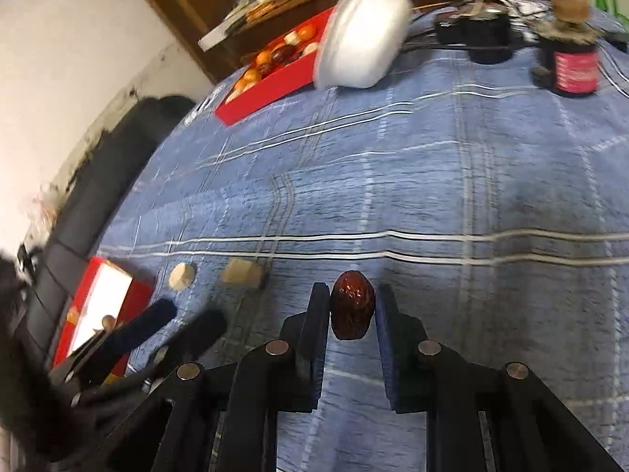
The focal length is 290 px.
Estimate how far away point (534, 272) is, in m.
0.124
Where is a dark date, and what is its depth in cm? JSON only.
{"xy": [352, 298], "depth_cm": 11.6}
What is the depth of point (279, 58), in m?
0.444
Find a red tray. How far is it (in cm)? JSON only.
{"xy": [295, 76], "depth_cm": 32.8}
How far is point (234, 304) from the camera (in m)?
0.201
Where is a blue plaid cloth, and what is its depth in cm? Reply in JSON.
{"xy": [555, 234], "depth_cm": 12.7}
